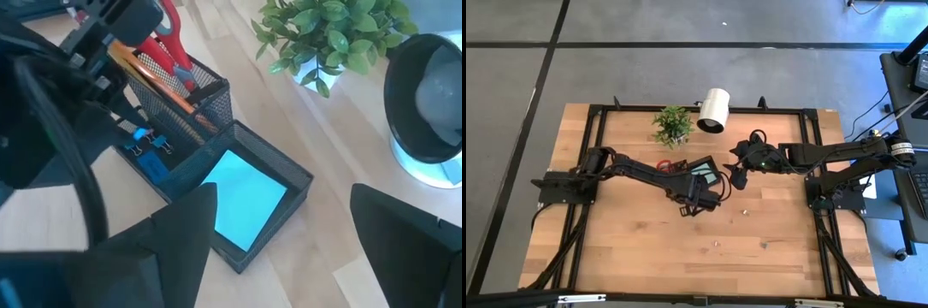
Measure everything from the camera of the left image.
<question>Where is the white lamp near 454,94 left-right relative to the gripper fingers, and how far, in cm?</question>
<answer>right 15 cm</answer>
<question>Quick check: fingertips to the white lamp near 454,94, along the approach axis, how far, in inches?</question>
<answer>5 in</answer>
